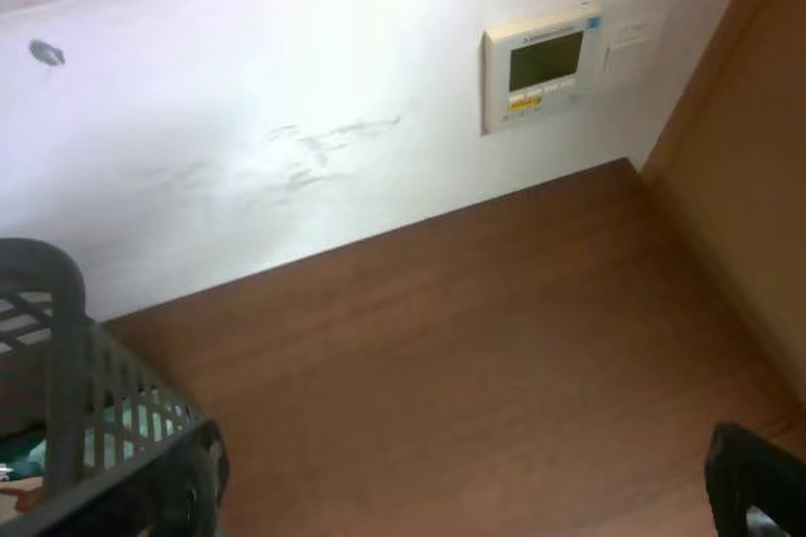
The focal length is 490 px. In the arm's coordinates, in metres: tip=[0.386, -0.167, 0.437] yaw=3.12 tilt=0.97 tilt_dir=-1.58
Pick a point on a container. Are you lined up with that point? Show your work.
Container: pixel (61, 372)
Spot straight below the gripper: (473, 536)
Gap right in the picture ≈ -0.239 m
Gap up in the picture ≈ 0.071 m
Picture right, in the arm's axes = (cos(yaw), sin(yaw)) = (cos(3.12), sin(3.12)) = (-1.000, 0.022)
Picture up, in the arm's axes = (-sin(yaw), cos(yaw)) = (-0.022, -1.000)
Move = gap right × picture right + gap up × picture up = -0.239 × (-1.000, 0.022) + 0.071 × (-0.022, -1.000) = (0.237, -0.076) m
Goal = tip + move = (0.386, -0.167) + (0.237, -0.076) = (0.623, -0.243) m
Distance to move = √(0.237² + (-0.076)²) = 0.249 m
Lined up (within 0.02 m)? 0.249 ≥ 0.02, so no
